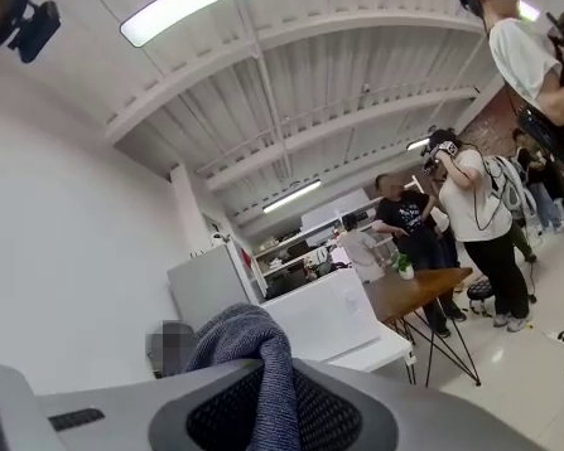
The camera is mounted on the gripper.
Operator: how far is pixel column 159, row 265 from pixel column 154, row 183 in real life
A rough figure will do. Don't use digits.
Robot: One hundred one centimetres
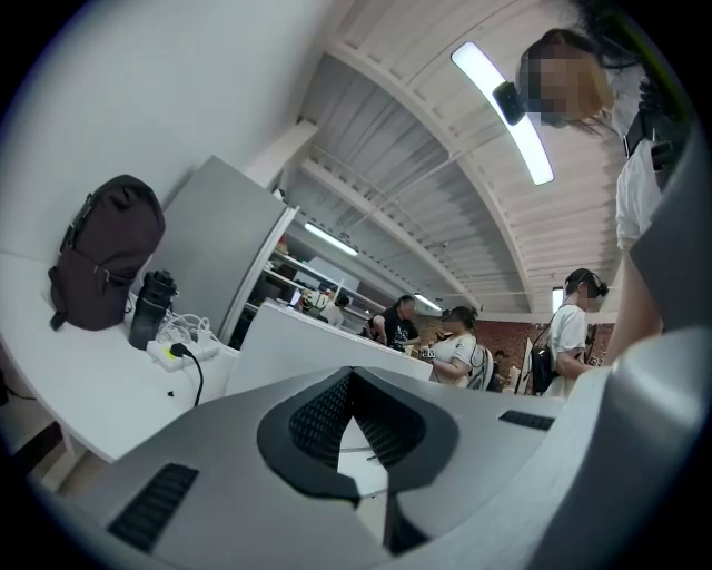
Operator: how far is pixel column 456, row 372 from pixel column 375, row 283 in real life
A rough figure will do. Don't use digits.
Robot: Three hundred forty-three centimetres
